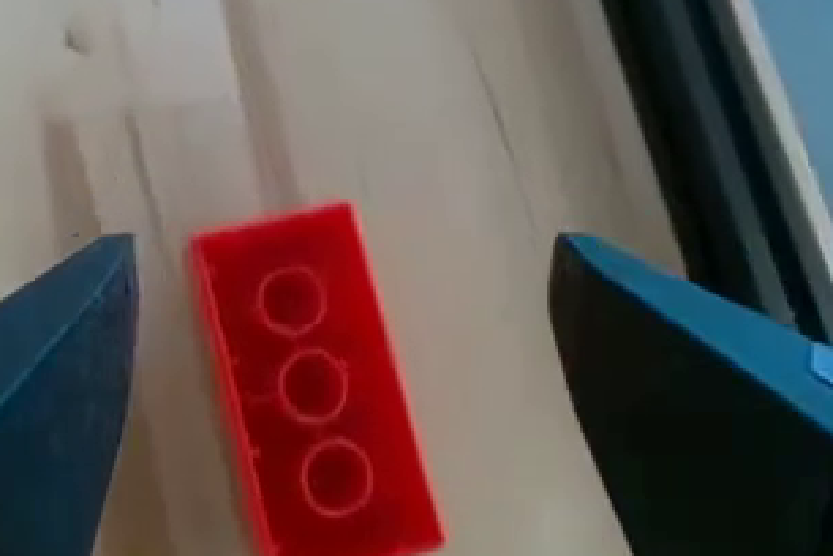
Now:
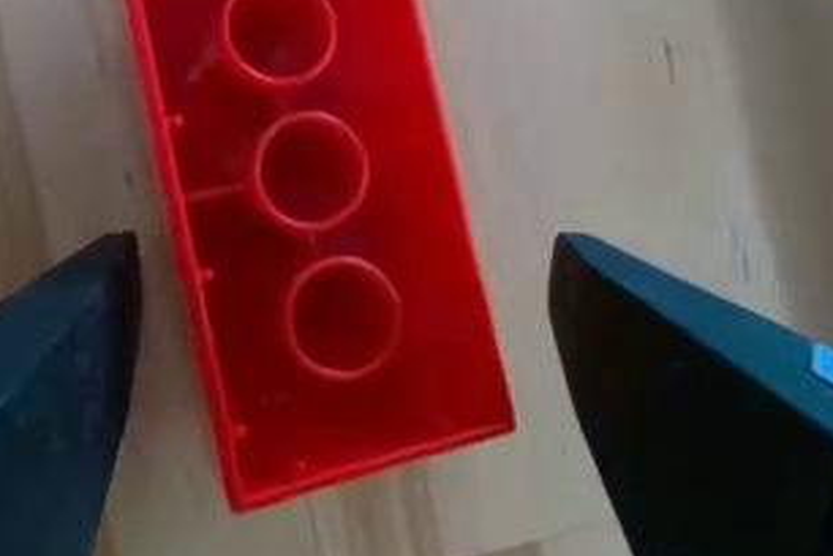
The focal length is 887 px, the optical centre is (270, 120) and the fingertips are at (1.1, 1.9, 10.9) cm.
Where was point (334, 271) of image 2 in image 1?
[331, 449]
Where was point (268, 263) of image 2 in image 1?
[292, 445]
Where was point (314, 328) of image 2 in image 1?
[320, 485]
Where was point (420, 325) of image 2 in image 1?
[384, 482]
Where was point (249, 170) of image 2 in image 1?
[276, 385]
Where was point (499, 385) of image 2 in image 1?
[433, 519]
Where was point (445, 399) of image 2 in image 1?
[400, 528]
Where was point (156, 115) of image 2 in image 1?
[221, 354]
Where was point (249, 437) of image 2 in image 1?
[282, 552]
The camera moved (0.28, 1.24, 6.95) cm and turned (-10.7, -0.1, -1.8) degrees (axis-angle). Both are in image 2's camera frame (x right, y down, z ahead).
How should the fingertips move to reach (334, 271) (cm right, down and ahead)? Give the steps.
In image 1: (331, 449)
Lens distortion: small, but the shift is too small to rely on once the turn is undone
Depth by eye ≈ 9.4 cm
Right of the camera = (x - centre x) · depth / focal length = (334 - 270) · 9.4 / 887 = 0.7 cm
Down from the camera = (y - centre y) · depth / focal length = (271 - 120) · 9.4 / 887 = 1.6 cm
From the fingertips = (right, down, depth) - fingertips = (0.7, 1.6, 9.4) - (1.1, 1.9, 10.9) = (-0.4, -0.3, -1.5) cm
Between the fingers? yes
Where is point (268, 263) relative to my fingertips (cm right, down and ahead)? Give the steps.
In image 1: (292, 445)
Lens distortion: small, but the shift is too small to rely on once the turn is undone
Depth by eye ≈ 9.4 cm
Right of the camera = (x - centre x) · depth / focal length = (268 - 270) · 9.4 / 887 = 0.0 cm
Down from the camera = (y - centre y) · depth / focal length = (263 - 120) · 9.4 / 887 = 1.5 cm
From the fingertips = (right, down, depth) - fingertips = (0.0, 1.5, 9.4) - (1.1, 1.9, 10.9) = (-1.1, -0.4, -1.5) cm
Between the fingers? yes
